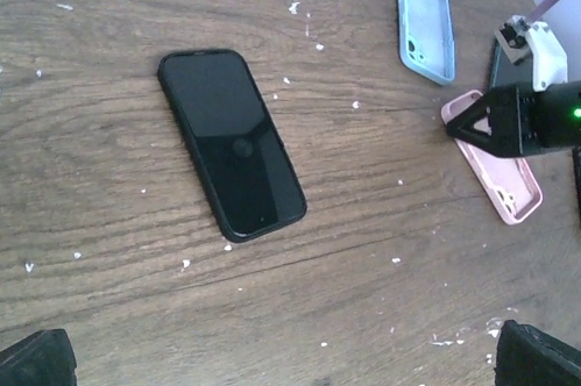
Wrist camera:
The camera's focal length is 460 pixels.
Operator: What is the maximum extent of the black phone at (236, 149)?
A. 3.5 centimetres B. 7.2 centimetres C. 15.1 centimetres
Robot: C
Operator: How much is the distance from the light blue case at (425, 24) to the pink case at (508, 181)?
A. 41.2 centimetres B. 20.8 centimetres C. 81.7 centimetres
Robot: B
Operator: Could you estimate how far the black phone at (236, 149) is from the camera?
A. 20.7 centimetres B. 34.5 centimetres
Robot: B
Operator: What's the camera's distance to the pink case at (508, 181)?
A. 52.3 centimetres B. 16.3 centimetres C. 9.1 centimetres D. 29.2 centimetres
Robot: A
